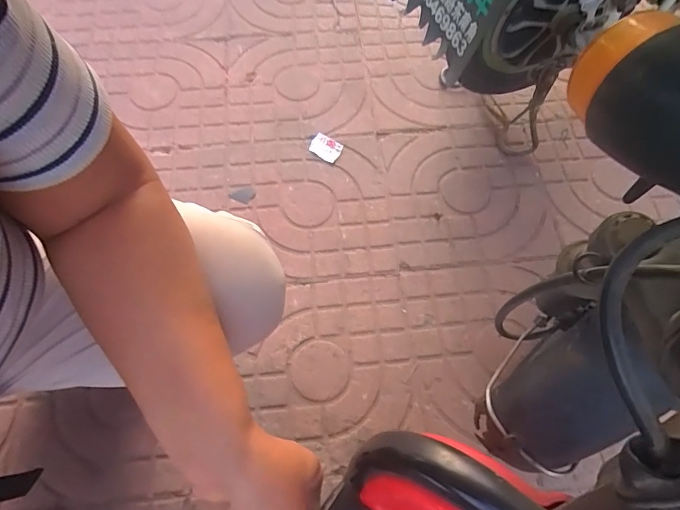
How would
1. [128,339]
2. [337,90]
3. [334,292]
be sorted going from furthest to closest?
[337,90], [334,292], [128,339]

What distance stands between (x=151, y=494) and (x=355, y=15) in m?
1.003

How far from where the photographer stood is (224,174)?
80.6cm

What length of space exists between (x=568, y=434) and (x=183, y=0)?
1.124m

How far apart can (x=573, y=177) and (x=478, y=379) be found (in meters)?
0.447

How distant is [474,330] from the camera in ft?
2.296

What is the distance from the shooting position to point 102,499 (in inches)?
23.22

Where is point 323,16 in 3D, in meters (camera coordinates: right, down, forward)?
(-0.039, -0.540, 0.974)

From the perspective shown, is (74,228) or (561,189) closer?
(74,228)

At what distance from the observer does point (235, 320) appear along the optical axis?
0.362 m

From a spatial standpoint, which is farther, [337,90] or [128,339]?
[337,90]

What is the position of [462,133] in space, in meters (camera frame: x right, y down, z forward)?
(0.244, -0.242, 0.855)

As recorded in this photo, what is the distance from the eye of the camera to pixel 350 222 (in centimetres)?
76.7

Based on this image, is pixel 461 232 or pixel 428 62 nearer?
pixel 461 232

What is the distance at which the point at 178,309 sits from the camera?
291 millimetres

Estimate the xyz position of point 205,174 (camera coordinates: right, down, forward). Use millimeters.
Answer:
(-253, -151, 807)

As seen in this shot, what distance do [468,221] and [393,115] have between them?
10.90 inches

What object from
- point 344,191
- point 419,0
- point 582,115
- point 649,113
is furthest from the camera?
point 344,191

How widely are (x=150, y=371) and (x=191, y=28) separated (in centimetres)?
92.4

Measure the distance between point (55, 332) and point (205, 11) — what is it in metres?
0.879

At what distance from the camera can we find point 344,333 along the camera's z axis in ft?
2.261

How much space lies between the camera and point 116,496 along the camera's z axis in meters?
0.592

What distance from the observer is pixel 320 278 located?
0.726 metres
